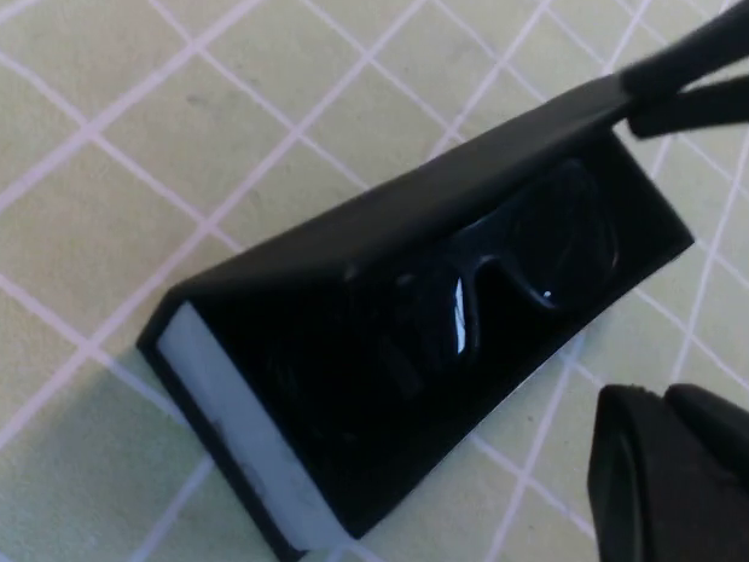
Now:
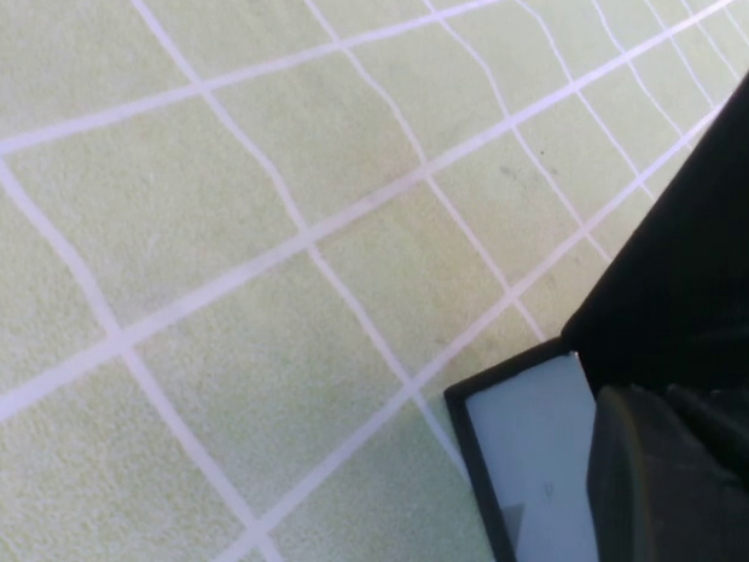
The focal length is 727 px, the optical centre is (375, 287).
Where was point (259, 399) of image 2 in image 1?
out of view
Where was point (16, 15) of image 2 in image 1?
out of view
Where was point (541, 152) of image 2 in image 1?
[239, 65]
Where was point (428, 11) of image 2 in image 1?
out of view
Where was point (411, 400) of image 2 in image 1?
[91, 360]
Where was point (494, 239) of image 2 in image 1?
[183, 176]
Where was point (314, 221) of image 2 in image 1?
out of view
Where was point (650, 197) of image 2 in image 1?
[382, 71]
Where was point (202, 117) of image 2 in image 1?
out of view
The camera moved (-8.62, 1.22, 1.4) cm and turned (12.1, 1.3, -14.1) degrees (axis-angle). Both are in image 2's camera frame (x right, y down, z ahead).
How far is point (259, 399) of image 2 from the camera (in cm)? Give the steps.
Same point in image 1: out of view, so can't triangulate
Depth ≈ 13.4 cm
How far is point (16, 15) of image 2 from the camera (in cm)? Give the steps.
Same point in image 1: out of view, so can't triangulate
Depth ≈ 13.8 cm
